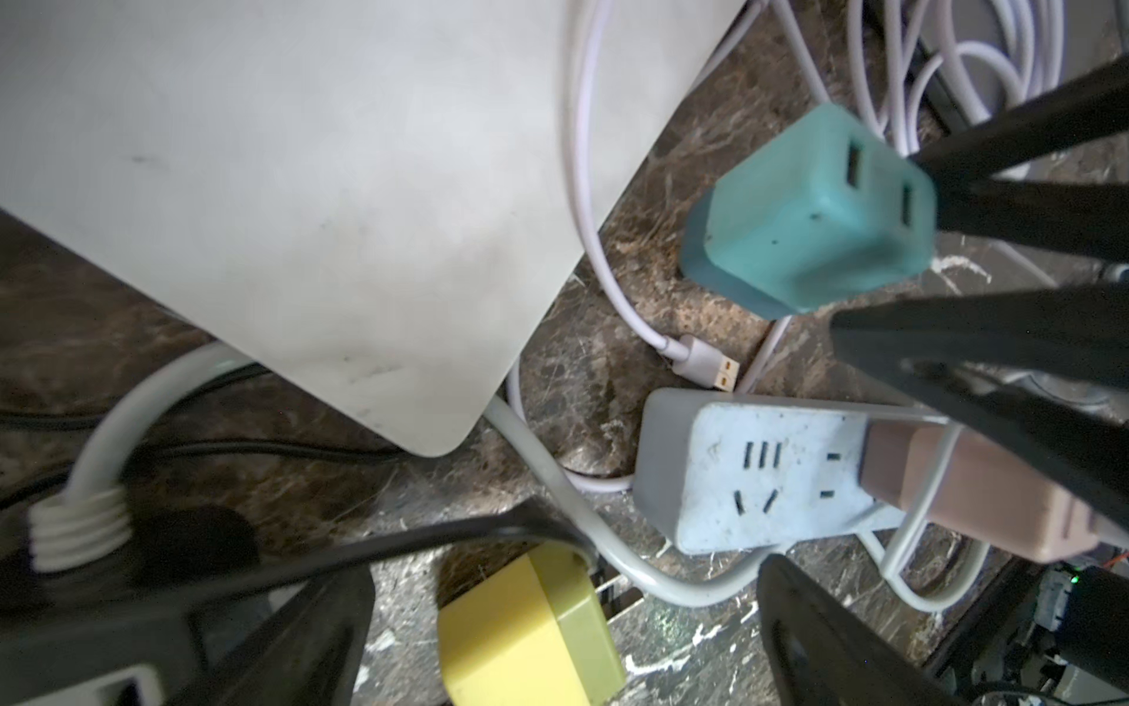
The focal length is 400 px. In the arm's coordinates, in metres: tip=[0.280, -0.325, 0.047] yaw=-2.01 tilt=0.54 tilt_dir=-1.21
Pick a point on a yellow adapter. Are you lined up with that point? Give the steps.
Yellow adapter: at (525, 629)
Where the gripper would land: (517, 509)
Gap right in the picture ≈ -0.005 m, after correcting for the viewing angle (in raw pixels, the point is right of the landing spot)
Gap up in the picture ≈ -0.019 m
Picture right, in the arm's axes = (cos(yaw), sin(yaw)) = (cos(-2.01), sin(-2.01)) = (-0.425, -0.905)
Picture up, in the arm's axes = (-sin(yaw), cos(yaw)) = (0.905, -0.425)
Move = gap right × picture right + gap up × picture up = -0.005 × (-0.425, -0.905) + (-0.019) × (0.905, -0.425) = (-0.015, 0.013) m
Target = tip + move = (0.280, -0.325) + (-0.015, 0.013) = (0.265, -0.312) m
Length of the move = √((-0.015)² + 0.013²) = 0.01985 m
Lined up (within 0.02 m)? 0.01985 < 0.02, so yes
